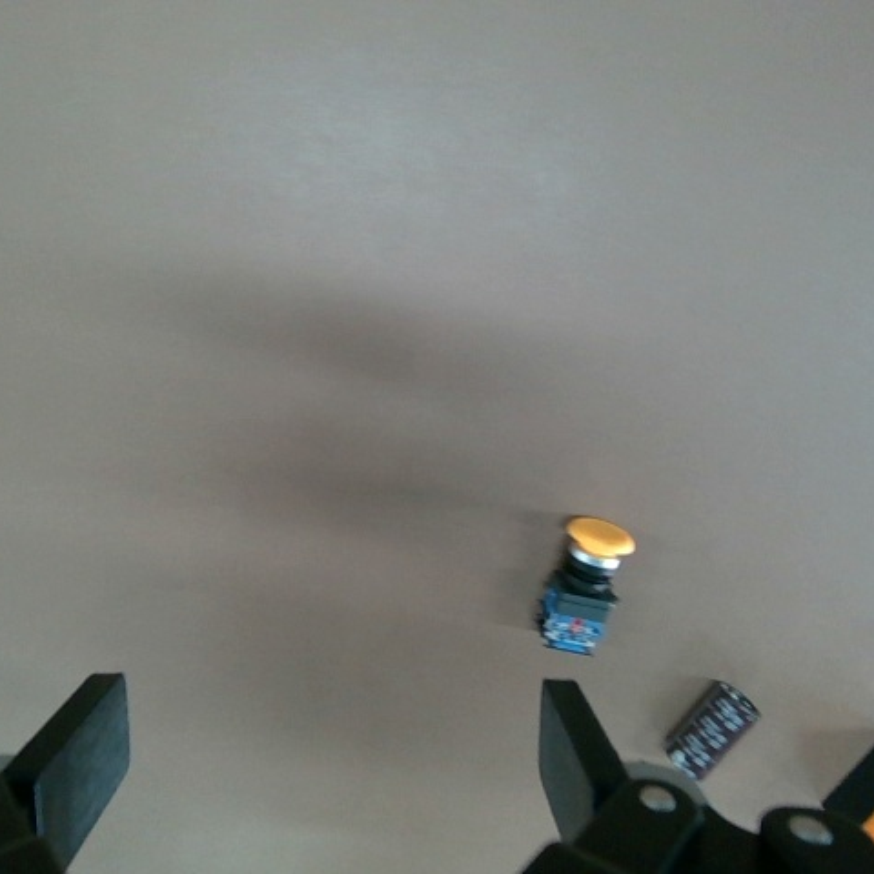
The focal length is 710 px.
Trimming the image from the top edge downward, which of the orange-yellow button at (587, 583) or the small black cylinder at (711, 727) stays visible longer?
The small black cylinder
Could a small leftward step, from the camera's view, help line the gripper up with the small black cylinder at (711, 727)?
No
